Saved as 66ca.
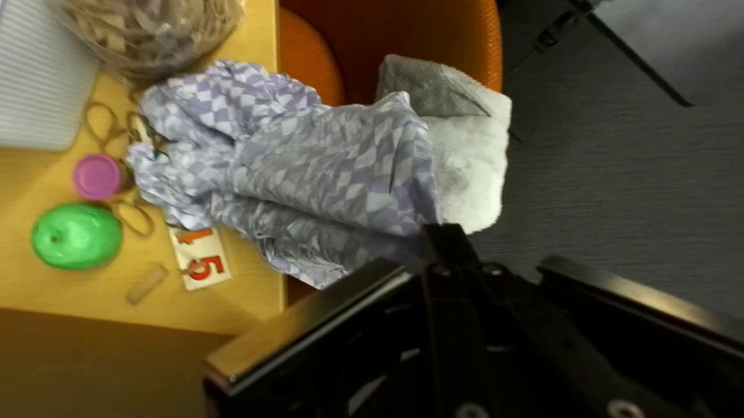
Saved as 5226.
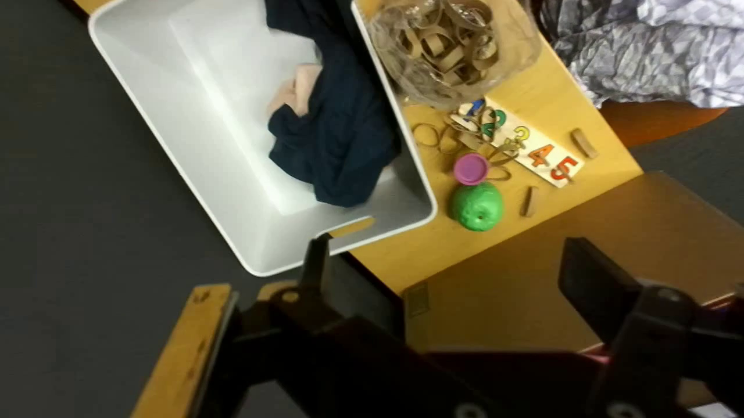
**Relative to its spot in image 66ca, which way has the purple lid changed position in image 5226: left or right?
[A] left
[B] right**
[B] right

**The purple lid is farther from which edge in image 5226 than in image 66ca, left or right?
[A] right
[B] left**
[B] left

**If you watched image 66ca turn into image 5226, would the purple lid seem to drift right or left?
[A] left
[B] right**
[B] right

